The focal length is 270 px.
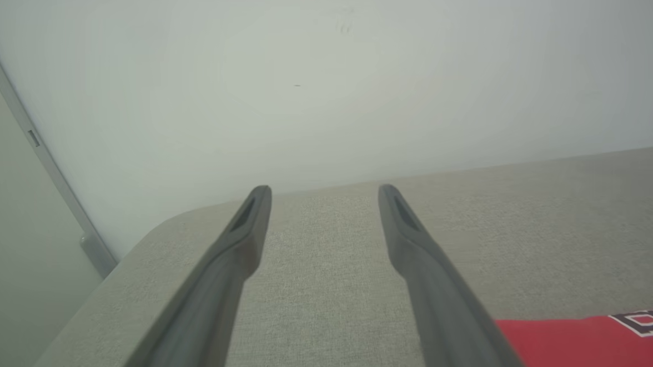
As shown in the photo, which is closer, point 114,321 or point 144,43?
point 114,321

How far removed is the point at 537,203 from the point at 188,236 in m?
0.491

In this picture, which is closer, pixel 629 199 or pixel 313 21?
pixel 629 199

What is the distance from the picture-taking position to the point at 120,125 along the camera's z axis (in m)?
0.590

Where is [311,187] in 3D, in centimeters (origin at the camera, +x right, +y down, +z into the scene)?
(-3.3, 0.9, 65.2)

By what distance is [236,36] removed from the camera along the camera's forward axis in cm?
50.8

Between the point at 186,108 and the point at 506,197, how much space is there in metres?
0.607

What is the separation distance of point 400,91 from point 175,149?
50.8 cm

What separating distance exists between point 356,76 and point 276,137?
21.3cm

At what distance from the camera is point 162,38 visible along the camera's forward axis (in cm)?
50.9

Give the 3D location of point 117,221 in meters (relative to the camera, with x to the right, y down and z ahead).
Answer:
(-0.544, 0.099, 0.717)

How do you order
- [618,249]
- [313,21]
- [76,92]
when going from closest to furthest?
[618,249] → [313,21] → [76,92]

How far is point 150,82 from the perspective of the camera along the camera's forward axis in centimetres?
54.8

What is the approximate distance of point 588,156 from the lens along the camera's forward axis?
43.5cm

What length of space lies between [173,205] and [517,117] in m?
0.831

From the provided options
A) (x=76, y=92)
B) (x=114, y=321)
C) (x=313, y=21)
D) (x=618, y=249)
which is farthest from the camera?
(x=76, y=92)

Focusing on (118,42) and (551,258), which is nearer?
(551,258)

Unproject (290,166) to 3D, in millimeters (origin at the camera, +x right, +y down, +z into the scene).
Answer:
(-82, -40, 630)

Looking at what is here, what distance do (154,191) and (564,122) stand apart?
0.971 meters

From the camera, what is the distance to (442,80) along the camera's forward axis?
0.537 m

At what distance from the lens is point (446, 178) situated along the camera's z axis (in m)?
0.437

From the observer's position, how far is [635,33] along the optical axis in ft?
1.593

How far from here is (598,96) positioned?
0.547 metres
